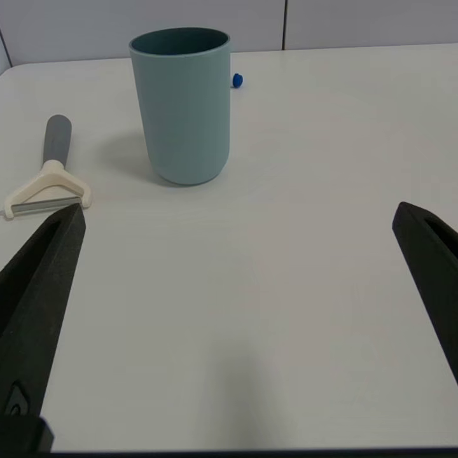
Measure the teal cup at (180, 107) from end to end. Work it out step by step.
Real span ~ 12.0 cm
Edge pixels: (179, 28), (182, 184)
Span in pixels = sqrt((182 - 179)**2 + (184 - 28)**2) = 156 px
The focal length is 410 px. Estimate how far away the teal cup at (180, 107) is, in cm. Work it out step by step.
Distance = focal length * real span / span in pixels = 410 * 12.0 / 156 = 31.5 cm
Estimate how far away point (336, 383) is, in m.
0.200
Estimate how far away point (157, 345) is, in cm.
22.2
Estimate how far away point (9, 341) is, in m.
0.073
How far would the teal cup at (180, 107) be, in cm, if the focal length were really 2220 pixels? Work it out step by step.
Distance = focal length * real span / span in pixels = 2220 * 12.0 / 156 = 170.8 cm
